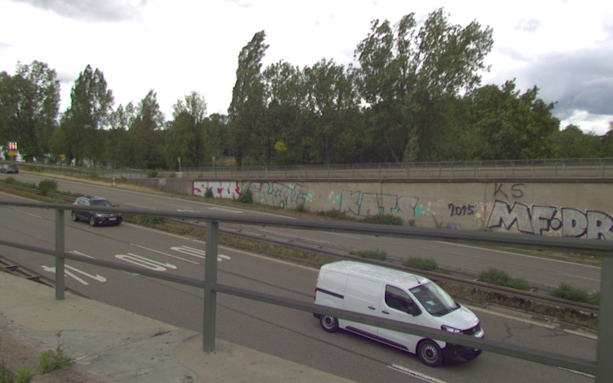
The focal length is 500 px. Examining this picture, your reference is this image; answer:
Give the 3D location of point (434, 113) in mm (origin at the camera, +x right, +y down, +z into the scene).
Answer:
(13251, -7803, 52082)

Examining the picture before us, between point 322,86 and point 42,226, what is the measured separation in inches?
1080

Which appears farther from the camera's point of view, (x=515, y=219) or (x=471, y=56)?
(x=471, y=56)

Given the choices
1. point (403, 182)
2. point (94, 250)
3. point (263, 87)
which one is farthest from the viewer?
point (263, 87)

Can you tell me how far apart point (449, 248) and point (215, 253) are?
45.9 feet

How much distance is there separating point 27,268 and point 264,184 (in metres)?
30.2

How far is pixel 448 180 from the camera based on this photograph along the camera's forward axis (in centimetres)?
3525

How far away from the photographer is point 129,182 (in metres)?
63.4

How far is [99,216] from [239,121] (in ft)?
84.4

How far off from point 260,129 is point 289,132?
4157 millimetres

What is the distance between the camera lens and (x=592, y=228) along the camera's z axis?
1179 inches

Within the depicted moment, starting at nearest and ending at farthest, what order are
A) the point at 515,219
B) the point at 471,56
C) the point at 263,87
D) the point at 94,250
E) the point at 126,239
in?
the point at 94,250
the point at 126,239
the point at 515,219
the point at 471,56
the point at 263,87

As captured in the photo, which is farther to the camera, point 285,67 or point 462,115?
point 285,67

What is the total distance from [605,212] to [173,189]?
42318mm

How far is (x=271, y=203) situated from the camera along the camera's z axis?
4673cm

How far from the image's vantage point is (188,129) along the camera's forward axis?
77.7 meters

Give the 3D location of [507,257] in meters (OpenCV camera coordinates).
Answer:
(11.12, 3.53, 28.41)

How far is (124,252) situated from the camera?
24.8 meters

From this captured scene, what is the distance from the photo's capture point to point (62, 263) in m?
22.0

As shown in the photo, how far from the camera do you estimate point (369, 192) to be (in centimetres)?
3965

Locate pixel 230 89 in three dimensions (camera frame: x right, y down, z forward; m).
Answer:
(-10.36, -13.62, 67.83)

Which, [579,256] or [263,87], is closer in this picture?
[579,256]

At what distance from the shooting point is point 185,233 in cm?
3075
